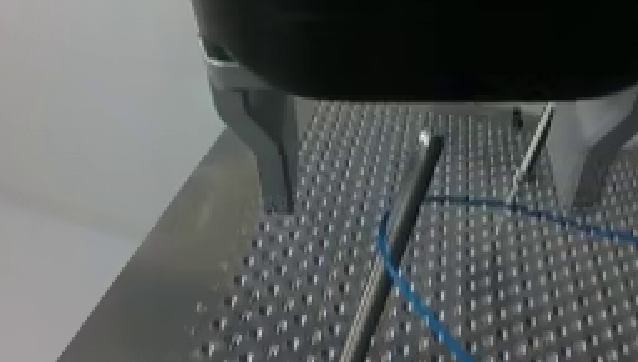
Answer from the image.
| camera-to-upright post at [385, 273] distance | 0.3 m |
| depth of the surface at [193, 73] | 1.3 m |
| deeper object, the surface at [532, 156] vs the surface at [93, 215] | The surface at [93, 215] |
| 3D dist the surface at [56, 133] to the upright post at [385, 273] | 1.2 m |
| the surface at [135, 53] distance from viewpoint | 1.3 m |
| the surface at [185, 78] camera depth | 1.3 m |
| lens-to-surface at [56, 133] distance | 1.4 m |
